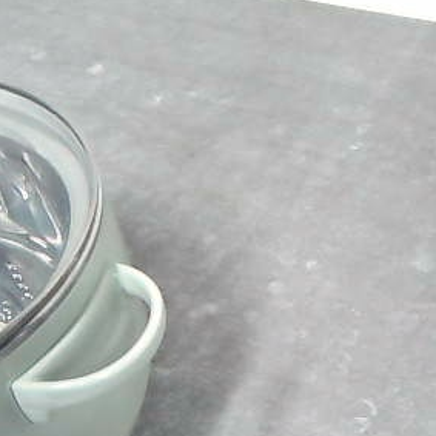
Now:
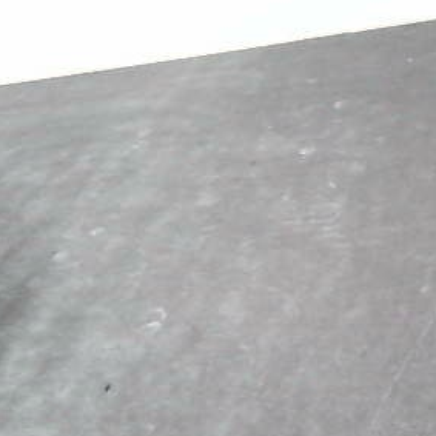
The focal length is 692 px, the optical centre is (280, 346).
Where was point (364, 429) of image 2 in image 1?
out of view
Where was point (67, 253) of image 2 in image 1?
[282, 285]
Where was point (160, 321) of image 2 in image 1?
[370, 418]
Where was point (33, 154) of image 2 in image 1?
[247, 118]
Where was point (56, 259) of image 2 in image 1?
[271, 290]
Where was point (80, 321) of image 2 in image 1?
[295, 387]
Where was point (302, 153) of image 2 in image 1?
out of view
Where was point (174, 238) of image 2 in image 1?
[388, 306]
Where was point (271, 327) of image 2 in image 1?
out of view
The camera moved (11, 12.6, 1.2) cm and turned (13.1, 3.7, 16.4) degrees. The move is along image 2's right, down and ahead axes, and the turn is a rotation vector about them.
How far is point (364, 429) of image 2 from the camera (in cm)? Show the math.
In image 1: out of view, so can't triangulate
Depth by eye ≈ 27.5 cm
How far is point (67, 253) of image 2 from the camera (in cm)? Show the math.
In image 1: (282, 285)
Lens distortion: small
Without the rotation = (282, 285) rotated by (-13.1, -3.7, -16.4) degrees = (243, 450)
Parallax in y = 450 - 253 = 197 px
Pixels from centre = 450 - 346 = 104 px
Depth = (focal length × move down - pixels from centre × move ahead) / parallax = (692 × 12.6 - 104 × 1.2) / 197 = (8719.2 - 124.8) / 197 = 8594.4 / 197 = 43.6 cm
